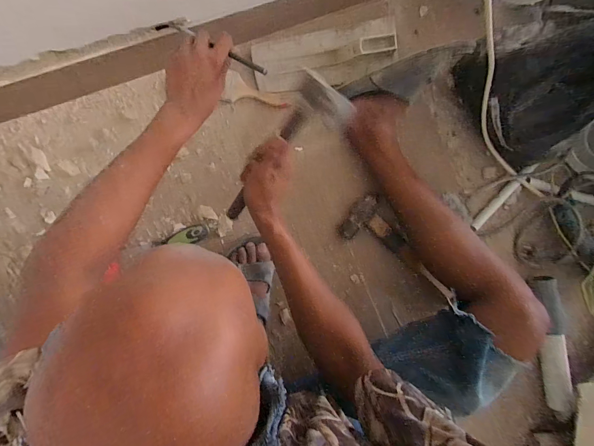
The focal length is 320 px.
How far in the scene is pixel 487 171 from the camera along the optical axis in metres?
0.706

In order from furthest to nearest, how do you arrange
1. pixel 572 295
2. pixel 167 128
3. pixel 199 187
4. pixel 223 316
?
pixel 572 295, pixel 199 187, pixel 167 128, pixel 223 316

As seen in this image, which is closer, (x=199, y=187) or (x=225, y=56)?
(x=225, y=56)

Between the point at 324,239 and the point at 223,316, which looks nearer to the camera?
the point at 223,316

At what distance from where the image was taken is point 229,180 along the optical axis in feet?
2.058

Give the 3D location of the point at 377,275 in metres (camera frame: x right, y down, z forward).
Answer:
(0.166, 0.109, 0.672)

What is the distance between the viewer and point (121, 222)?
376 mm

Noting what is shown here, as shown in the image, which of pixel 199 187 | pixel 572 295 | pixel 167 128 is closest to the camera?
pixel 167 128

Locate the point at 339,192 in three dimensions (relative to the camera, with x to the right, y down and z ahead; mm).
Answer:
(86, -61, 658)

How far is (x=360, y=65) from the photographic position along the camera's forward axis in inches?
25.12

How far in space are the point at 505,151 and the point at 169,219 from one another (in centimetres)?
69.6

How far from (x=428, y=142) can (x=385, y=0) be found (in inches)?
12.38

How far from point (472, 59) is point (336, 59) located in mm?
259

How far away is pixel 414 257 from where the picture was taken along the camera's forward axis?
0.650 meters

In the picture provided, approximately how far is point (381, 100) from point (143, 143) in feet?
1.398

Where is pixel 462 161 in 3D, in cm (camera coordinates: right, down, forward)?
(36.2, -13.3, 70.7)

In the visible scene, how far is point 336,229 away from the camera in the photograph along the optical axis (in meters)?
0.666

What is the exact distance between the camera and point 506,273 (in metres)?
0.570

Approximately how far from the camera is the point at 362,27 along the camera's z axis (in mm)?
635

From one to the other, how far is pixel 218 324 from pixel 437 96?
2.286 ft

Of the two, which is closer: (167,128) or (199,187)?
(167,128)

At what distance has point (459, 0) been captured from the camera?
0.646 meters

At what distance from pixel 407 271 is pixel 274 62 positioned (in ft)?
1.624
